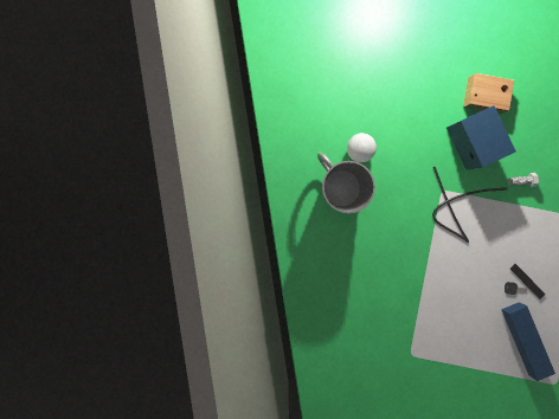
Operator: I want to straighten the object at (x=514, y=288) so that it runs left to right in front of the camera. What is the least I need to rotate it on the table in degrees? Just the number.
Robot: 7
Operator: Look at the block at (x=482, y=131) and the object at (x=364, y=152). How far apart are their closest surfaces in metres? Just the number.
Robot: 0.15
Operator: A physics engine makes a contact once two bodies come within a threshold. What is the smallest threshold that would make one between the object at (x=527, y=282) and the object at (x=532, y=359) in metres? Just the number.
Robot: 0.03
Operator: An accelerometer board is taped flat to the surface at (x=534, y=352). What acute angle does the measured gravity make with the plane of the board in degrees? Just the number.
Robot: 90
